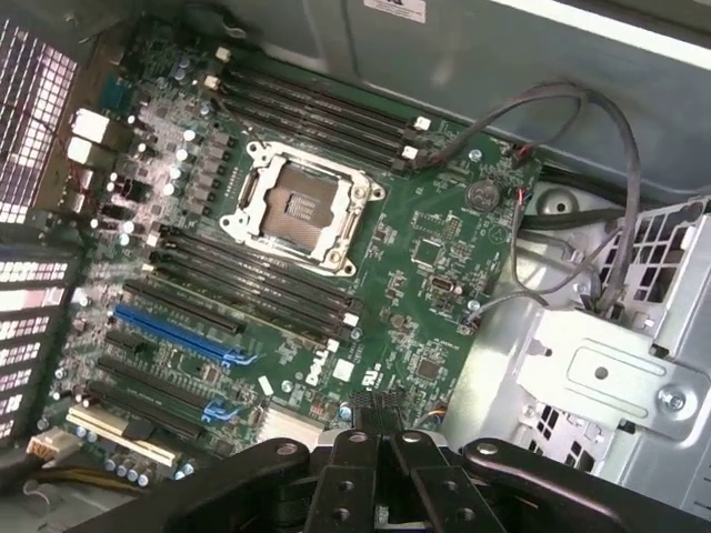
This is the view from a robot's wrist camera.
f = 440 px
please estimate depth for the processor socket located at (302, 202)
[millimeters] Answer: Approximately 305 millimeters.
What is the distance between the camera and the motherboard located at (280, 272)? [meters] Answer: The depth is 0.304 meters.
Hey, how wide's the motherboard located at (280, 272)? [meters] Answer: About 0.287 meters, judging by the image.
